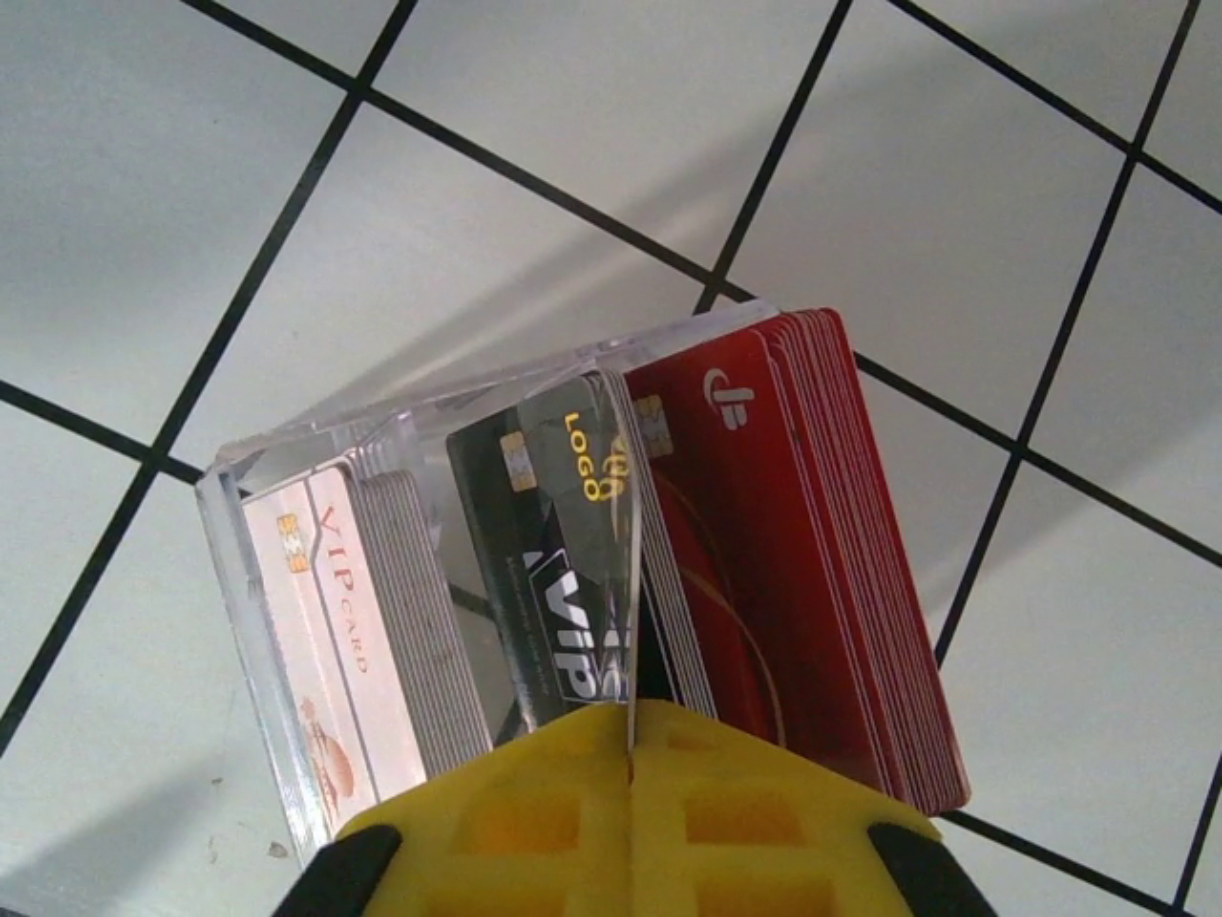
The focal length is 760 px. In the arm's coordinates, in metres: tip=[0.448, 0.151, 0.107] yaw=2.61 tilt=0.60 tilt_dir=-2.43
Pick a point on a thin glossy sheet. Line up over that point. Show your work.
Thin glossy sheet: at (615, 574)
Going straight down, the gripper lands at: (585, 697)
Offset right in the picture ≈ 0.004 m
Offset up in the picture ≈ 0.020 m
Picture right, in the arm's axes = (cos(yaw), sin(yaw)) = (cos(2.61), sin(2.61)) = (-0.862, 0.507)
Picture up, in the arm's axes = (-sin(yaw), cos(yaw)) = (-0.507, -0.862)
Move = offset right · picture right + offset up · picture up = 0.004 · (-0.862, 0.507) + 0.020 · (-0.507, -0.862) = (-0.014, -0.015) m
New position = tip + move = (0.448, 0.151) + (-0.014, -0.015) = (0.434, 0.136) m
Length of the move = √((-0.014)² + (-0.015)²) = 0.021 m
Lined up already (within 0.02 m)? 0.021 ≥ 0.02, so no
